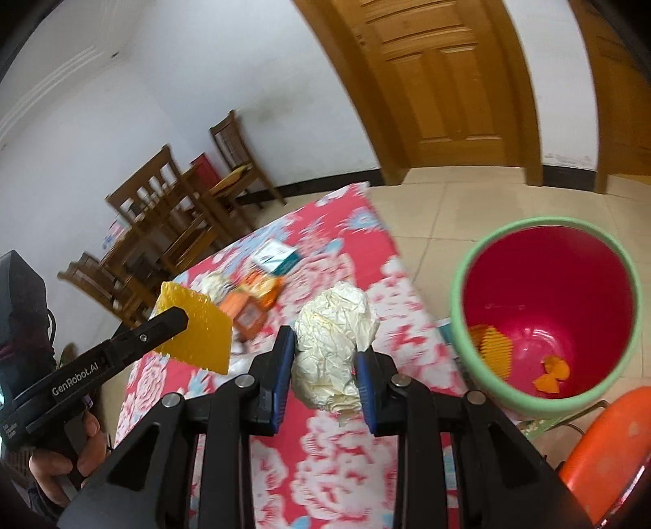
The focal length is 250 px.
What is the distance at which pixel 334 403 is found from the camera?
0.322ft

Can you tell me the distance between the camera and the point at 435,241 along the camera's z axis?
1.023 meters

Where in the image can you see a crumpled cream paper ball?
(331, 345)

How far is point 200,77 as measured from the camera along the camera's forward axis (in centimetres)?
141.2

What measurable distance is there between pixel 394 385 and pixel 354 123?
151.7 centimetres

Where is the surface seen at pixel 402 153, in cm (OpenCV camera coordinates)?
(51.3, -75.1, 143.9)

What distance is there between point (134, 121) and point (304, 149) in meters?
2.029

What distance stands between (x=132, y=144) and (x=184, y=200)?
1600mm

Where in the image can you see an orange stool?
[606,448]

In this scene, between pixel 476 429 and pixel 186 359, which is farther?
pixel 186 359

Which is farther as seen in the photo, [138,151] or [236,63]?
[138,151]

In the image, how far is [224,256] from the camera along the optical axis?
1.726 ft

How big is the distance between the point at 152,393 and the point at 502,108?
1.738 m

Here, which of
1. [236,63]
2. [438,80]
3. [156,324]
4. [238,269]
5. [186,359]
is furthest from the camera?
[236,63]

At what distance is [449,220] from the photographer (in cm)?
106.3

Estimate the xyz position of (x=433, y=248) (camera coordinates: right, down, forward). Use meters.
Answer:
(0.475, -0.090, 1.007)

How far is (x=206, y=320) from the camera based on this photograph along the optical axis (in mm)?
182

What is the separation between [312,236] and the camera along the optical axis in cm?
41.2

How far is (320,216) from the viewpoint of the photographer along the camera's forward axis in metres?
0.448
